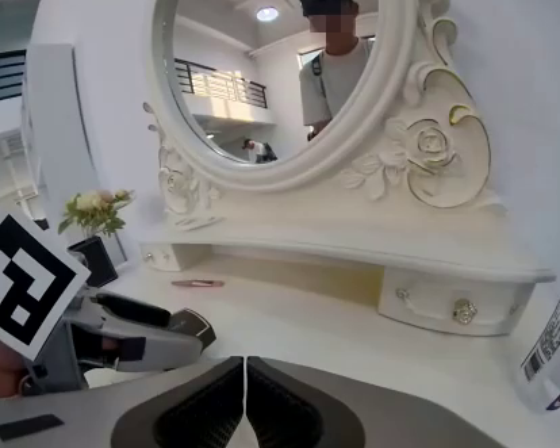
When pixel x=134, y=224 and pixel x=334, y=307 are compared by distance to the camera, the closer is pixel x=334, y=307.
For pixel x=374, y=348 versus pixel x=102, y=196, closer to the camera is pixel x=374, y=348.
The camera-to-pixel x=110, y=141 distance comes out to 63.7 cm.
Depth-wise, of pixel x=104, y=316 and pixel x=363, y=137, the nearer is pixel x=104, y=316.
